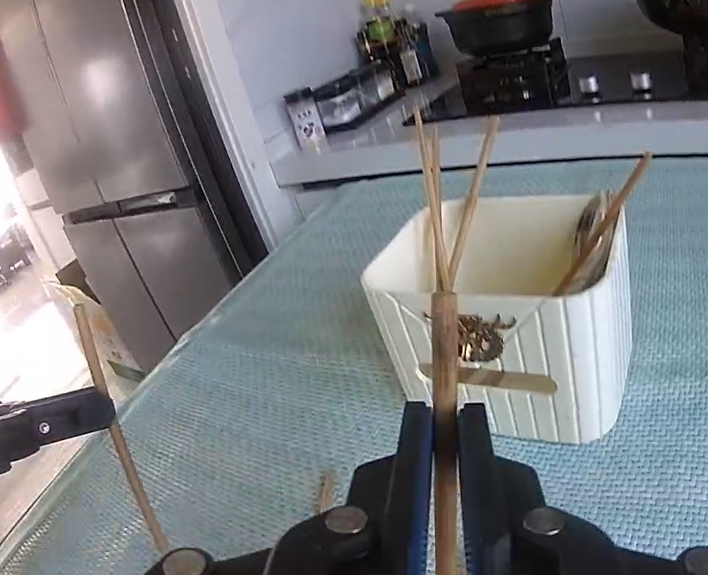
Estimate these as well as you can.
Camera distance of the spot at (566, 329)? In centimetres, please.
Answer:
26.4
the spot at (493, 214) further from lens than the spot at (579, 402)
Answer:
Yes
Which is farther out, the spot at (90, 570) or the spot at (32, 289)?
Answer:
spot at (32, 289)
